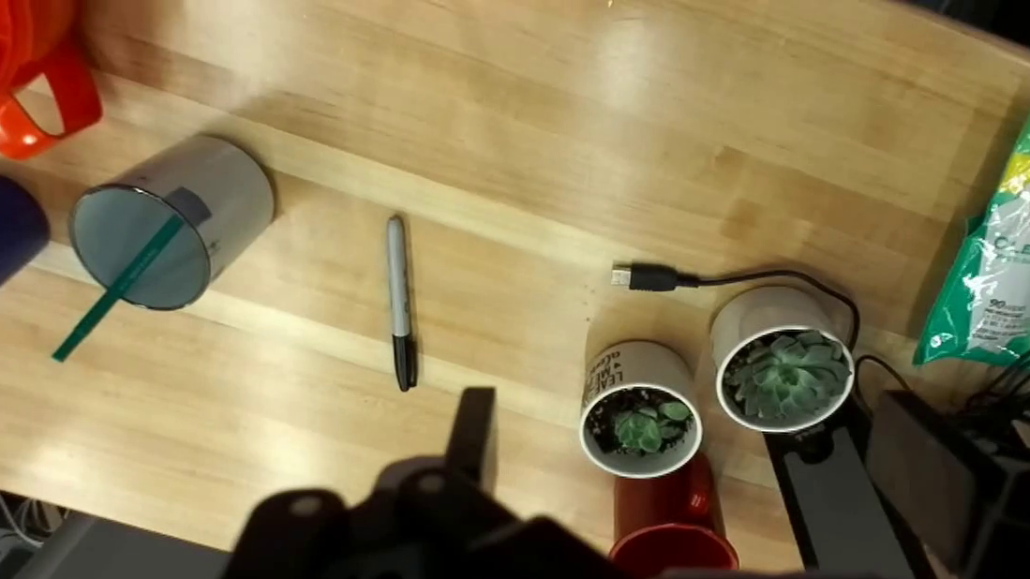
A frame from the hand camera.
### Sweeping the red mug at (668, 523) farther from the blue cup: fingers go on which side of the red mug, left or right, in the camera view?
Left.

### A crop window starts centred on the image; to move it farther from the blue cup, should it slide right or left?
Right.

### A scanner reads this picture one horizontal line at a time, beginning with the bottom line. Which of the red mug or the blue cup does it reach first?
The red mug.

